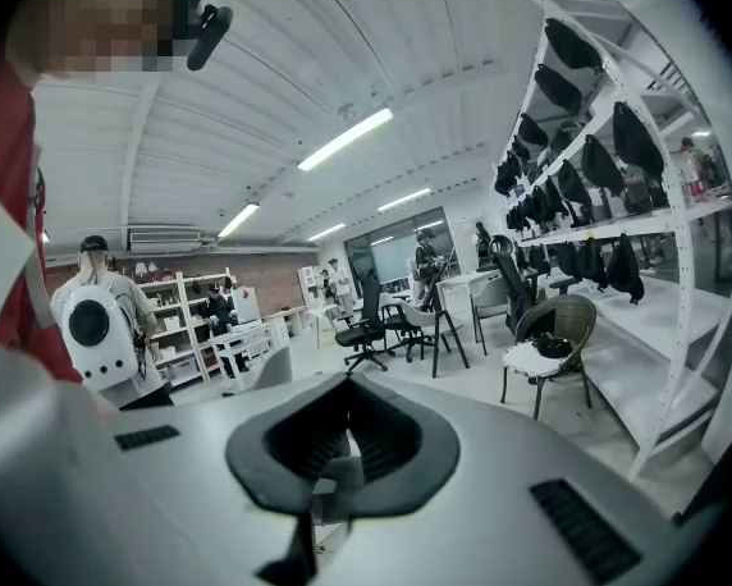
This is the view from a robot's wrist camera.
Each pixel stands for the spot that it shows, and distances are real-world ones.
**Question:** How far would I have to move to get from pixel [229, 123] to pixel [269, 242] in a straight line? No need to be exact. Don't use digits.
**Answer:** three hundred seventy-one centimetres

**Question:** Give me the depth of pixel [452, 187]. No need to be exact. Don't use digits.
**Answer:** three hundred ninety-eight centimetres

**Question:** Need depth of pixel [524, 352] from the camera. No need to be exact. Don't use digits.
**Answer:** ninety-eight centimetres

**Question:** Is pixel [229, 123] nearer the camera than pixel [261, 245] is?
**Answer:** yes

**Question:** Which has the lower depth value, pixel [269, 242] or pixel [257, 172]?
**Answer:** pixel [257, 172]

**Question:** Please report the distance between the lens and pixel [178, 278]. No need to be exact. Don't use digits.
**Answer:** two hundred fifty centimetres

